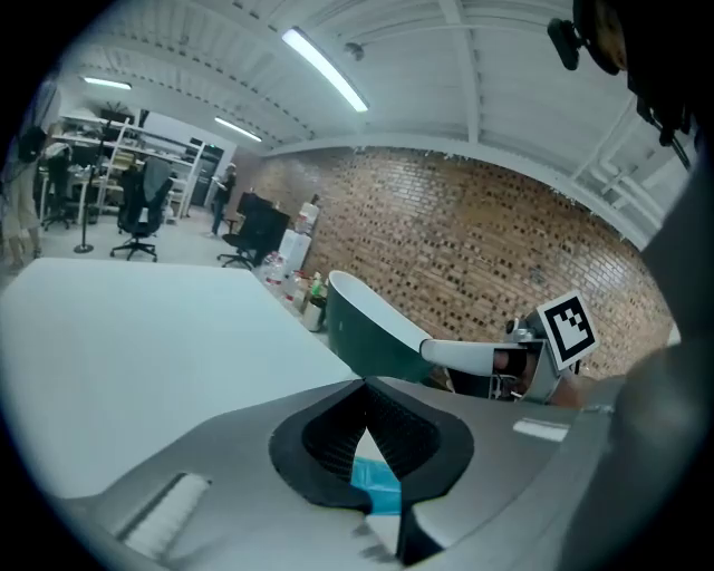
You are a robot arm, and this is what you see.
### Report the depth value at the spot at (347, 310).
1.27 metres

### Report the depth value at the spot at (335, 238).
2.18 metres

### Report the depth value at the spot at (312, 238).
2.40 metres

### Report the depth value at the spot at (412, 368).
1.11 metres

### Report the depth value at the spot at (430, 152).
1.54 metres

### Report the depth value at the spot at (398, 184).
1.74 metres

### Estimate how far the spot at (377, 272) lies from the spot at (347, 310) in the physical scene.
0.73 metres

### From where this photo was taken, how far away is the spot at (377, 272)?
1.85 metres

